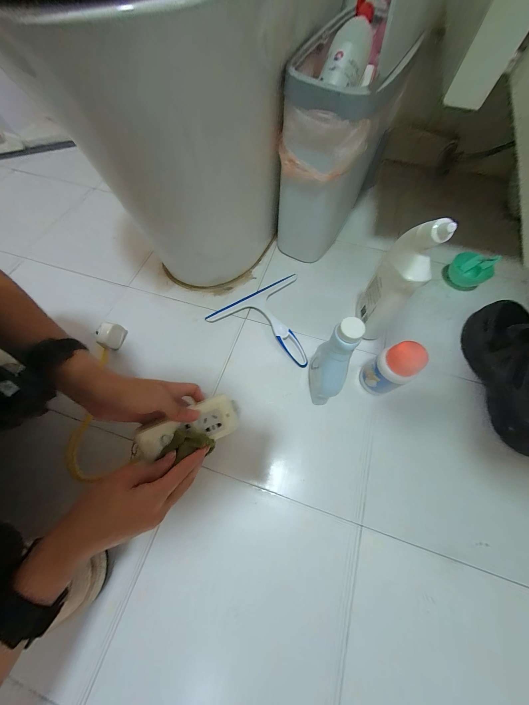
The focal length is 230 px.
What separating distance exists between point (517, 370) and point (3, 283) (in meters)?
0.78

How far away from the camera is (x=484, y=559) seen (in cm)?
34.9

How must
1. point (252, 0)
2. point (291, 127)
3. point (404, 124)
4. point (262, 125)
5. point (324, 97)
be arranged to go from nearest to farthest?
point (252, 0) < point (324, 97) < point (291, 127) < point (262, 125) < point (404, 124)

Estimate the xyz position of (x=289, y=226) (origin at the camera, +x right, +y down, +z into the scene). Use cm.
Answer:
(5.8, -29.0, 53.6)

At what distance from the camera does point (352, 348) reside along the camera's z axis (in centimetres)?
28.7

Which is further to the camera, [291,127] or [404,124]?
[404,124]

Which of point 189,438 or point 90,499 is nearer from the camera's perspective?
point 90,499

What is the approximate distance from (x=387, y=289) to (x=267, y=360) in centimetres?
25.1

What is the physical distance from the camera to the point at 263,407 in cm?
43.7

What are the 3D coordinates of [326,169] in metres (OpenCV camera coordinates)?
(0.102, -0.304, 0.384)

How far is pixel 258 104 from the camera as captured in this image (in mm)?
383

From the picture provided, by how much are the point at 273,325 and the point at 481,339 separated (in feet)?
1.37

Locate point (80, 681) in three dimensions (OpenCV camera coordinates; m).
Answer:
(-0.243, 0.433, 0.305)

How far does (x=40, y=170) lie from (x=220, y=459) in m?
1.13

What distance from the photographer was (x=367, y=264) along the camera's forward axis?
0.56 meters

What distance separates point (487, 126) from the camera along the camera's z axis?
60.9cm

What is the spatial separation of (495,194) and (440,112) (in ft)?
0.95

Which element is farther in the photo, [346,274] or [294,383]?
[346,274]

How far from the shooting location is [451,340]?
500 millimetres

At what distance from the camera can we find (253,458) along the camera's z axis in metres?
0.40

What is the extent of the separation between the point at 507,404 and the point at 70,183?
1.33 meters

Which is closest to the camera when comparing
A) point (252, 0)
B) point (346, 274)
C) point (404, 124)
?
point (252, 0)

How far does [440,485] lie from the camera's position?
1.367 ft
